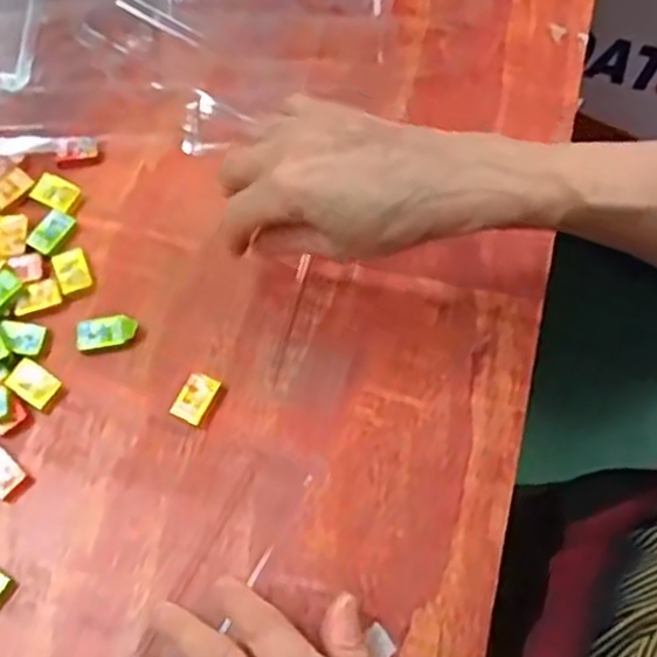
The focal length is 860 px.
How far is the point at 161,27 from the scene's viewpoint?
0.50 metres

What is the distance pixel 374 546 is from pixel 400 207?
16.0cm

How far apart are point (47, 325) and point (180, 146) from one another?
0.432ft

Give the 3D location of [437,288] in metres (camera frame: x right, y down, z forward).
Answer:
(0.059, -0.022, 0.462)

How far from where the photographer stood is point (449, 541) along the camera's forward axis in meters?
0.41

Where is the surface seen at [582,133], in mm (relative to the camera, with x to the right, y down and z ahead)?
(308, -236, 1049)

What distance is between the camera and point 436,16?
1.759 ft

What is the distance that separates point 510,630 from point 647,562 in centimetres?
14.5

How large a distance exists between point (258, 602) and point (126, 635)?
0.221 ft

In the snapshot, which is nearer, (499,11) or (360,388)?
(360,388)

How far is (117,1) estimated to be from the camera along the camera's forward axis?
498mm

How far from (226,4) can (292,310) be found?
0.656 feet

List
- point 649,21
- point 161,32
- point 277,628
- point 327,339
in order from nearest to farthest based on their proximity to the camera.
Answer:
point 277,628 → point 327,339 → point 161,32 → point 649,21

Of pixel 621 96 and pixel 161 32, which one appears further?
pixel 621 96

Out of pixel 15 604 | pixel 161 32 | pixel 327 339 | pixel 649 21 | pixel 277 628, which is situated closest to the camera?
pixel 277 628

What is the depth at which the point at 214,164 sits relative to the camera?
19.38 inches

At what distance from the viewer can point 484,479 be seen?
422mm

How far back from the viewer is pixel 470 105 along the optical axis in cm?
51.2

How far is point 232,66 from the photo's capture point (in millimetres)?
511

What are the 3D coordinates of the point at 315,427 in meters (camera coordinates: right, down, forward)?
(-0.007, 0.050, 0.430)

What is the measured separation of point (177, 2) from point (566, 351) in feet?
2.48

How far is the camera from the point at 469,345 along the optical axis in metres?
0.45

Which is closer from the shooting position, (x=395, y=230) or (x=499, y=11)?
(x=395, y=230)
